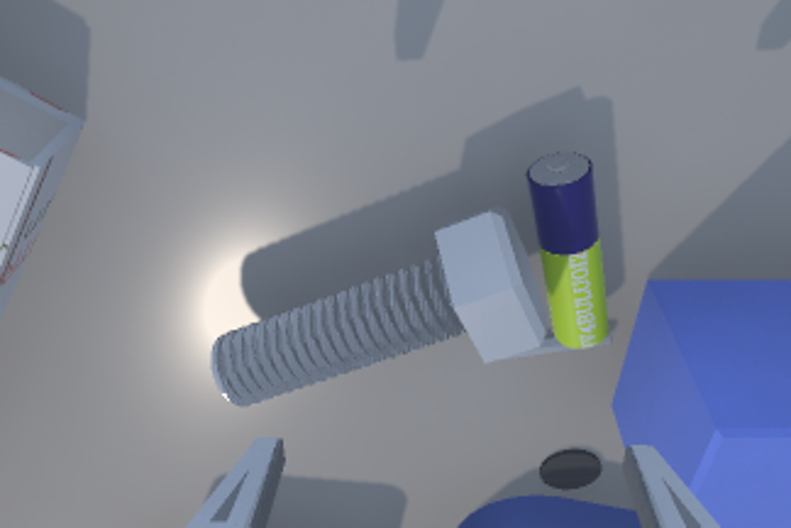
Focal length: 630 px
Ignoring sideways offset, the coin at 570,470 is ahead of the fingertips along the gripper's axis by seven centimetres.
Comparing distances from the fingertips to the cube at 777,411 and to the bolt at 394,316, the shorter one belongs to the bolt.
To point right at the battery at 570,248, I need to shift three centimetres right and two centimetres up.
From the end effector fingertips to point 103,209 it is ten centimetres.
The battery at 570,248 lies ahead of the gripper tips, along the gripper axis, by four centimetres.
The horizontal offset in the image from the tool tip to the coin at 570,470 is four centimetres right.
